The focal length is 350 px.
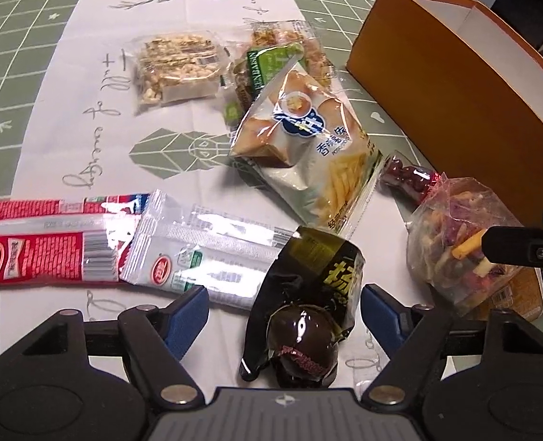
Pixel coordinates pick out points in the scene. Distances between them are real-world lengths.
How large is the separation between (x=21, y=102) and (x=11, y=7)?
227mm

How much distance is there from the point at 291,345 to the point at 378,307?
0.06 metres

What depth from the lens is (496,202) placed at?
0.719 ft

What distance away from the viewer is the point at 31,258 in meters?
0.18

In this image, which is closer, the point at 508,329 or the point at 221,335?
the point at 508,329

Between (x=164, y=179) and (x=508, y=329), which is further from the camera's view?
(x=164, y=179)

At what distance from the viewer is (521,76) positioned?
353mm

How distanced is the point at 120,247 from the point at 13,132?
15.2 cm

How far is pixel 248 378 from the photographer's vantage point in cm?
17.9

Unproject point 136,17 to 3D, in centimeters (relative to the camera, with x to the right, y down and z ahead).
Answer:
(-15.5, -22.8, 33.2)

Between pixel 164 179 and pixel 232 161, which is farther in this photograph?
pixel 232 161

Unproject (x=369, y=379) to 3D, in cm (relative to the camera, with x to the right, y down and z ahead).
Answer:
(6.0, 10.0, 20.0)

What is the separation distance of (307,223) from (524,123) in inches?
7.50

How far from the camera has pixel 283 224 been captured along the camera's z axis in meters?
0.24

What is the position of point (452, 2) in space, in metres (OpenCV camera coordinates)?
(0.226, -0.273, 0.339)

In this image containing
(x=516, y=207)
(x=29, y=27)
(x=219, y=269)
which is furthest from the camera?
(x=29, y=27)

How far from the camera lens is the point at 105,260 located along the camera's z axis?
190mm

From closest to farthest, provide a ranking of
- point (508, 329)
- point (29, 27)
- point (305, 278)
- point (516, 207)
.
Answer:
1. point (508, 329)
2. point (305, 278)
3. point (516, 207)
4. point (29, 27)

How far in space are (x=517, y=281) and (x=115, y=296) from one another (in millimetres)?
260

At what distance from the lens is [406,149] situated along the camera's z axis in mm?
317

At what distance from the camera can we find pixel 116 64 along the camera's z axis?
0.941 ft

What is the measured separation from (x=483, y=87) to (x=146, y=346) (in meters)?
0.29

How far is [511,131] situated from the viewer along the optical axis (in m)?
0.23
